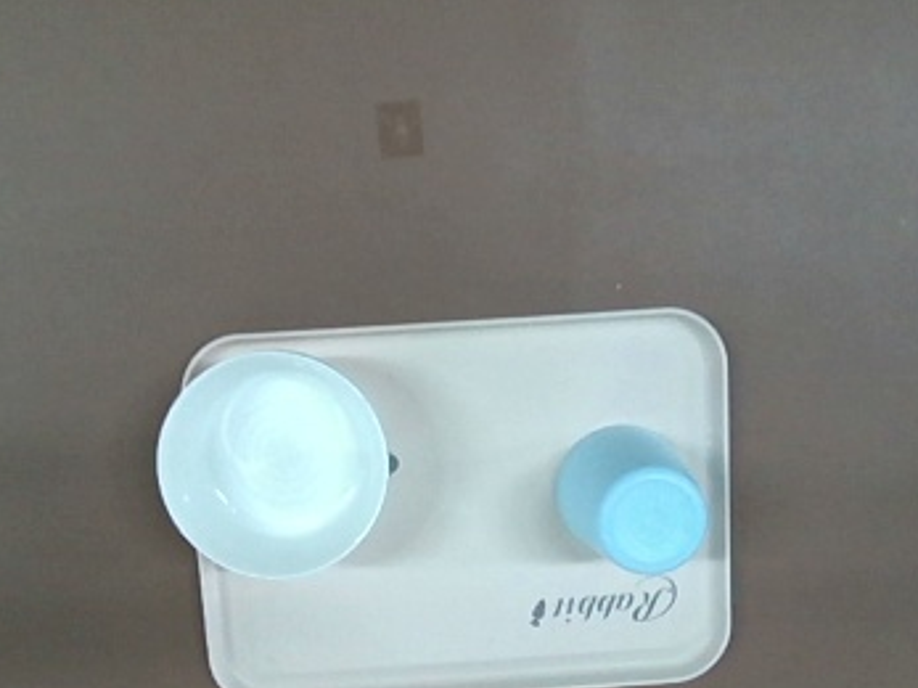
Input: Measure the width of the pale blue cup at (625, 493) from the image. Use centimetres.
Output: 6.5
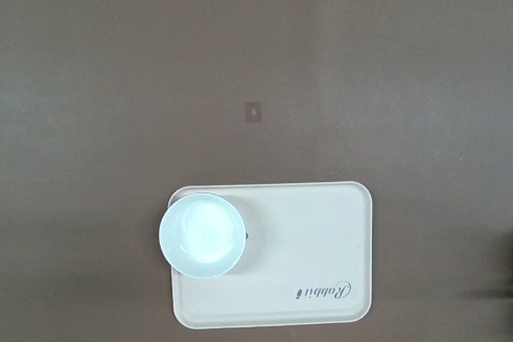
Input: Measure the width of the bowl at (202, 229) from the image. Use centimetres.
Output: 12.0
